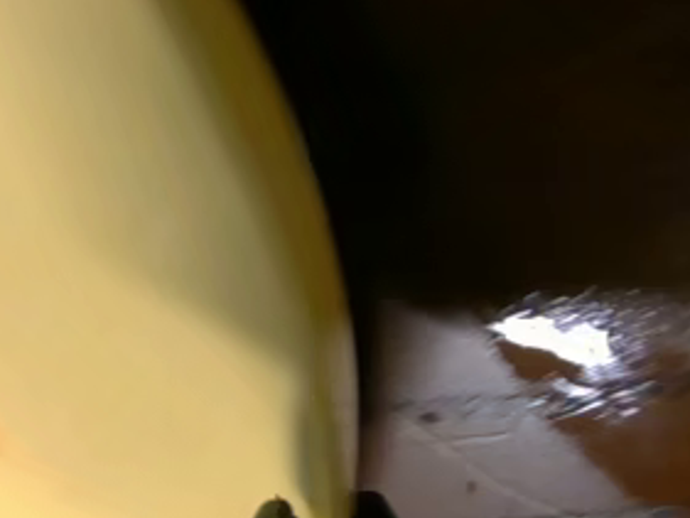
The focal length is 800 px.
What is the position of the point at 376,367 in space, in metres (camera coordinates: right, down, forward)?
(0.005, 0.016, 0.121)

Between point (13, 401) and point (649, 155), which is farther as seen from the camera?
point (13, 401)

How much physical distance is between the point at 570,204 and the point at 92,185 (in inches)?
2.61

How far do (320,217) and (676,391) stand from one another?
0.175 ft

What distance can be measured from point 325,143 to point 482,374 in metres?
0.04

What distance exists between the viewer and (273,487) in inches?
4.58

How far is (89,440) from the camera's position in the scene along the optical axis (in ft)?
0.43

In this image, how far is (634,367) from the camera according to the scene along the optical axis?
109mm

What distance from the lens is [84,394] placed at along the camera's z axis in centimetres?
12.8

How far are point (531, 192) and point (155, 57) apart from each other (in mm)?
52

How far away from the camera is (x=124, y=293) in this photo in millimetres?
119

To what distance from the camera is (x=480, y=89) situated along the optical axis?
0.325ft

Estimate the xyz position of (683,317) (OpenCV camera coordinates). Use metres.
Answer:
(0.043, 0.008, 0.104)

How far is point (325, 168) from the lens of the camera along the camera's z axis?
0.11 meters

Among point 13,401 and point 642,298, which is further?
point 13,401

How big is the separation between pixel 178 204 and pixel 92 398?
1.54 inches

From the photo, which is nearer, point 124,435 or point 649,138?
point 649,138

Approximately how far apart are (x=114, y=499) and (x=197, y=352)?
0.04 metres

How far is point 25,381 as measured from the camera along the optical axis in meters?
0.13

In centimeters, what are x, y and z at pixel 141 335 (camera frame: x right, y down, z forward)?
(-3.1, 1.2, 12.0)

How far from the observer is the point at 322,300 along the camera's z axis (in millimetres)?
113
